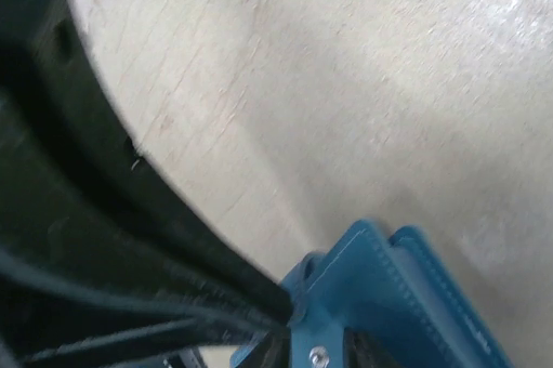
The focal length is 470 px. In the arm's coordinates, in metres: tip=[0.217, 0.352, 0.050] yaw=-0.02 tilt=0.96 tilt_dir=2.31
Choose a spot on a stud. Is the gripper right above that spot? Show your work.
Stud: pixel (319, 357)
Where the gripper would land: (390, 324)
Offset right in the picture ≈ -0.014 m
Offset up in the picture ≈ -0.009 m
Picture right, in the arm's axes = (cos(yaw), sin(yaw)) = (cos(-0.02), sin(-0.02)) = (1.000, -0.020)
Picture up, in the arm's axes = (-sin(yaw), cos(yaw)) = (0.020, 1.000)
Move = offset right × picture right + offset up × picture up = -0.014 × (1.000, -0.020) + (-0.009) × (0.020, 1.000) = (-0.014, -0.009) m
Goal = tip + move = (0.217, 0.352) + (-0.014, -0.009) = (0.203, 0.343) m
Distance to move = √((-0.014)² + (-0.009)²) = 0.017 m
Lined up (within 0.02 m)? 0.017 < 0.02, so yes
